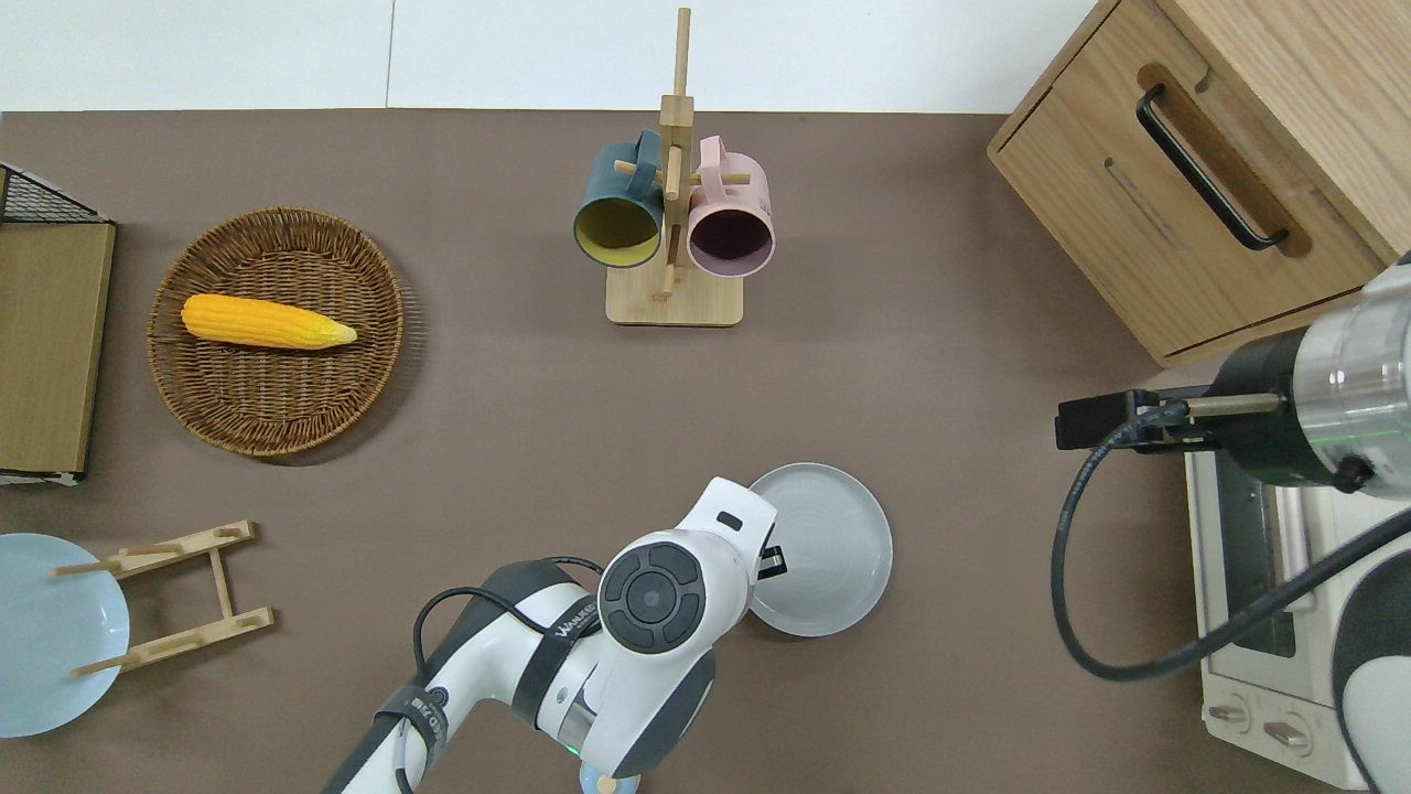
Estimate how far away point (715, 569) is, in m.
0.511
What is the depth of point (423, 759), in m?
0.466
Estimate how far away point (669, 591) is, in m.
0.484
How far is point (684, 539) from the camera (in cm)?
51.3
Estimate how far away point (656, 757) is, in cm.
51.1
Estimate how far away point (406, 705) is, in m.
0.473
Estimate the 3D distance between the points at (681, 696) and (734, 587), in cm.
8.1
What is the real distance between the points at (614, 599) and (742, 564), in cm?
14.7
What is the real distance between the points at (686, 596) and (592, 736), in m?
0.120
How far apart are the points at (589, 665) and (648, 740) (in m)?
0.062
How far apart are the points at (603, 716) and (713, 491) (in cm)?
20.5
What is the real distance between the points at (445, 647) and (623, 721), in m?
0.129
